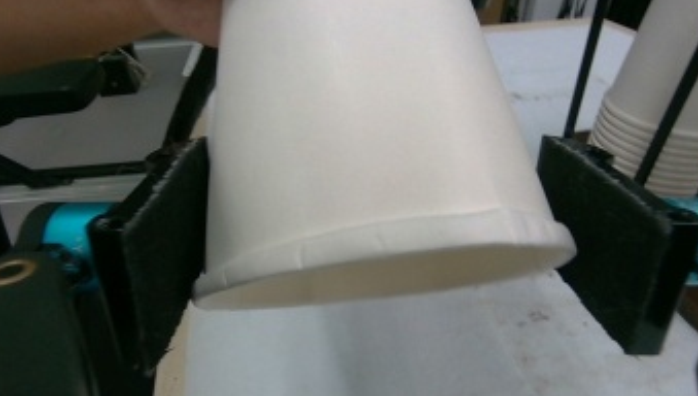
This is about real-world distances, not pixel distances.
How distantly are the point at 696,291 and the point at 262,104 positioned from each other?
8.94 inches

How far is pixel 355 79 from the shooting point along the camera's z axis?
76 millimetres

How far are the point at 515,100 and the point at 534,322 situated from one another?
0.822ft

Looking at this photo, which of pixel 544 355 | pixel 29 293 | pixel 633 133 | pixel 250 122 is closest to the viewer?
pixel 29 293

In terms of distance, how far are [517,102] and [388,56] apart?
0.359 metres

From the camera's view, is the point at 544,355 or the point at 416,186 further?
the point at 544,355

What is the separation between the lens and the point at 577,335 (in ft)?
0.674

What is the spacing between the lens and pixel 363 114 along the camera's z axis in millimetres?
74

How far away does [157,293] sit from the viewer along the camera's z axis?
7.8 centimetres

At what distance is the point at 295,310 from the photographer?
218 mm

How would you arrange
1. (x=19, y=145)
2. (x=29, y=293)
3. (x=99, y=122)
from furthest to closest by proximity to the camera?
(x=99, y=122) > (x=19, y=145) > (x=29, y=293)

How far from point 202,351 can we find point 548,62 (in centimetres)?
44.8

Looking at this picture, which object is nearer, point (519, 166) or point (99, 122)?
point (519, 166)

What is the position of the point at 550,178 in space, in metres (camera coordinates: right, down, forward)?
(0.047, -0.005, 0.107)

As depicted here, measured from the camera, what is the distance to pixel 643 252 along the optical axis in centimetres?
7.8

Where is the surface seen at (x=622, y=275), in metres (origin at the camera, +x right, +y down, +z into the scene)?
(0.050, 0.014, 0.084)

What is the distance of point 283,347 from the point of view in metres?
0.201

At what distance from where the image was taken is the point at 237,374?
0.626 ft

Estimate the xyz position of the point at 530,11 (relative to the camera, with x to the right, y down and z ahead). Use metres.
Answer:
(0.802, -0.828, 1.980)

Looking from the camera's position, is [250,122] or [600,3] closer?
[250,122]

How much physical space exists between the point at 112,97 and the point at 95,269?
2268 millimetres

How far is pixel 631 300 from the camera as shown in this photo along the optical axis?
8.2cm

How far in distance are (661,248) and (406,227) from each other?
4.4 cm
